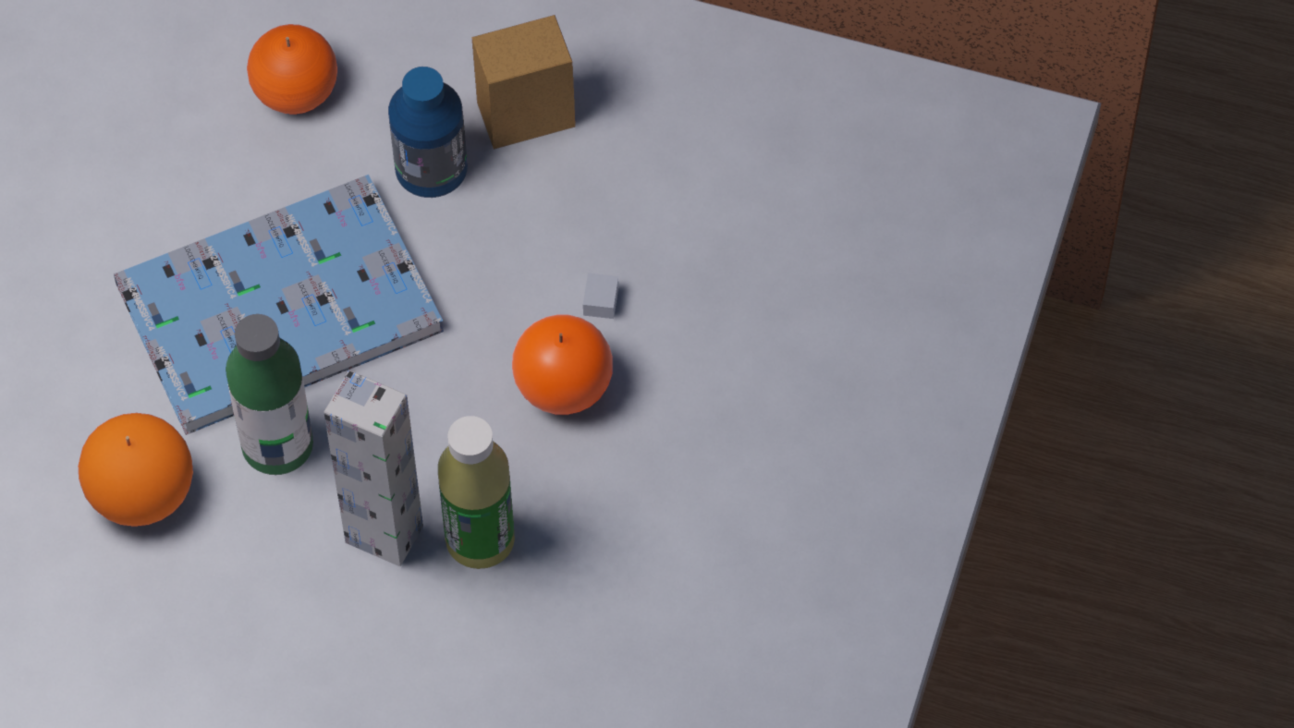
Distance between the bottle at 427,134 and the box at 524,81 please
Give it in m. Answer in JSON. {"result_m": 0.08}
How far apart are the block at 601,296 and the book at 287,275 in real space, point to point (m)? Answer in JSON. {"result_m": 0.23}
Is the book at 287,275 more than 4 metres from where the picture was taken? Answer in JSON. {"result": false}
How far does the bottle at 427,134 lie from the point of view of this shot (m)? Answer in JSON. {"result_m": 2.87}
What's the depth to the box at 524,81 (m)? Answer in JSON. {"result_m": 2.89}
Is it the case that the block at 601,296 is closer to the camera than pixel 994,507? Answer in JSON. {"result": true}
